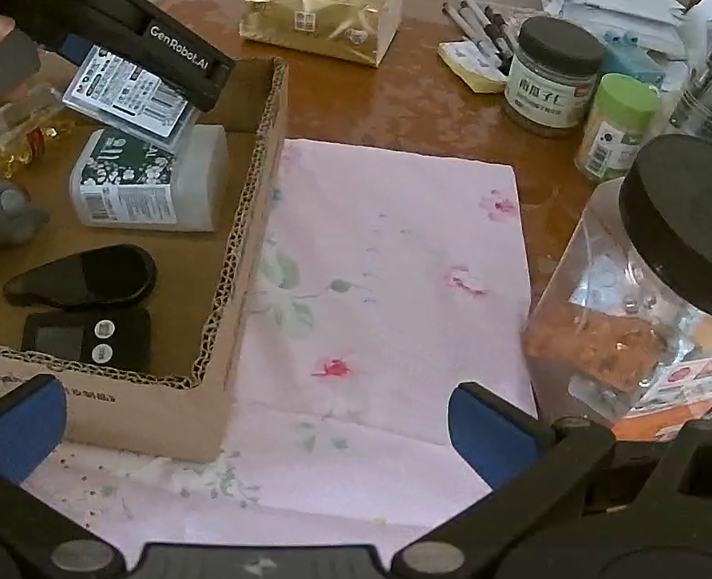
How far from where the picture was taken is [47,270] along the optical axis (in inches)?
11.38

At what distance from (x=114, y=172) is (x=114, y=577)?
0.940 ft

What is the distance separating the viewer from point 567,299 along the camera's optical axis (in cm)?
28.4

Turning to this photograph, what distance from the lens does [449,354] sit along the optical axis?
0.322m

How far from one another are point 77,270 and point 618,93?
37.8cm

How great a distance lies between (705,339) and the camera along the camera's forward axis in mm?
206

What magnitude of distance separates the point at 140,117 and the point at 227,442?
18.2 centimetres

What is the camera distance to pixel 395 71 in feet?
1.641

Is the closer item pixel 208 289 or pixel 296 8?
pixel 208 289

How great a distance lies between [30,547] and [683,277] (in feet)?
0.715

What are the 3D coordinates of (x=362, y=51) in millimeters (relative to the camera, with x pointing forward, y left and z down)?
(487, -10, -205)

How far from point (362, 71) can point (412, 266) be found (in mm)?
222

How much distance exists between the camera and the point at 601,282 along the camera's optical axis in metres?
0.244

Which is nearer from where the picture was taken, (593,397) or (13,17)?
(13,17)

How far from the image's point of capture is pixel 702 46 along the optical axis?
0.324 m

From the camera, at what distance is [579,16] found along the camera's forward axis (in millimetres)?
942

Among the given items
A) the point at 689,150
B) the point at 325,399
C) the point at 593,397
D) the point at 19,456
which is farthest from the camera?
the point at 325,399

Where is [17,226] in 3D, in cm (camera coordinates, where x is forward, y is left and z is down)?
(29.3, 18.9, -3.4)

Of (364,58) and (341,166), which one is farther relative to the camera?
(364,58)

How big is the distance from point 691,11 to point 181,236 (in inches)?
48.74

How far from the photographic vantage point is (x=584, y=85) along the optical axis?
1.387 feet

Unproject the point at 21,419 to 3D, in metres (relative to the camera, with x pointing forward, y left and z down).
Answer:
(0.101, 0.064, 0.027)

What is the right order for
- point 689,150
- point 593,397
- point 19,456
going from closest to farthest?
point 19,456, point 689,150, point 593,397
